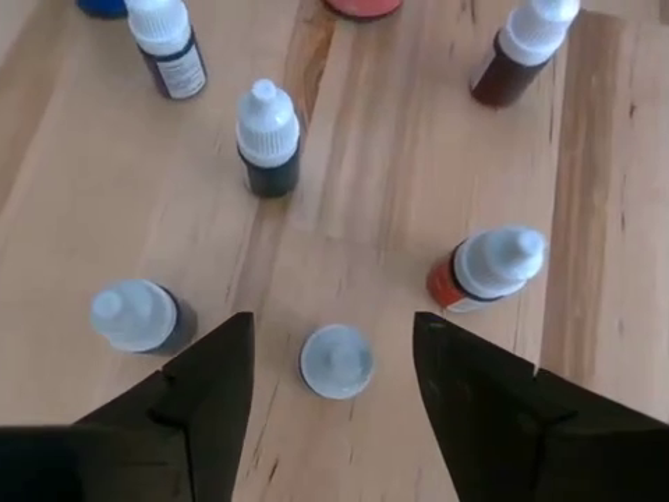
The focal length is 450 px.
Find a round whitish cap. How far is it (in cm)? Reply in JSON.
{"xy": [268, 127], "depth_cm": 11.7}
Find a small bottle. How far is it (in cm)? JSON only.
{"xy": [528, 41], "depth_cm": 13.4}
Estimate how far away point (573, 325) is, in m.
0.14
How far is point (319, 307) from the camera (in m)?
0.14
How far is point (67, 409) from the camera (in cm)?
13.6
